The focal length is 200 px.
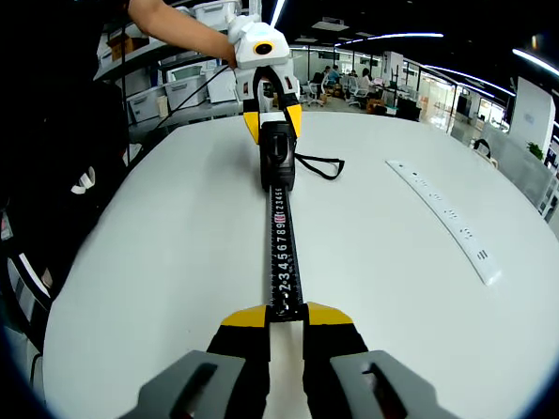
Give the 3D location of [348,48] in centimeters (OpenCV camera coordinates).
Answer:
(200.3, -490.5, 427.0)

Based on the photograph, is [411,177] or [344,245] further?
[411,177]

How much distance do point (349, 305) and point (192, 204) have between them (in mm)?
232

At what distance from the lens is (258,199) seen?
262mm

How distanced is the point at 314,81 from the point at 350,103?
1344 millimetres

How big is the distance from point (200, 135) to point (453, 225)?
617mm

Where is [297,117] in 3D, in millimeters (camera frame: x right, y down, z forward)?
(24, -127, 255)

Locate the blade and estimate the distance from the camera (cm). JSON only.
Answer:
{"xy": [284, 252], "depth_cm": 16.0}

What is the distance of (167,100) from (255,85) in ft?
4.587

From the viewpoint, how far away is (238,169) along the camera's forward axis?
1.085ft

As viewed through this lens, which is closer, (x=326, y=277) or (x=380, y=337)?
(x=380, y=337)

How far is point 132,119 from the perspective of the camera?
1.205 m

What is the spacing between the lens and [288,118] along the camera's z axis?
25.7cm

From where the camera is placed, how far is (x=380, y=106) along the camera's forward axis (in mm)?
3480

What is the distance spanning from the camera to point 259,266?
18.1cm

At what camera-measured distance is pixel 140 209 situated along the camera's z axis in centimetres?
25.8

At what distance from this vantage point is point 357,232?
0.208m

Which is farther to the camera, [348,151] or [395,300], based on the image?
[348,151]
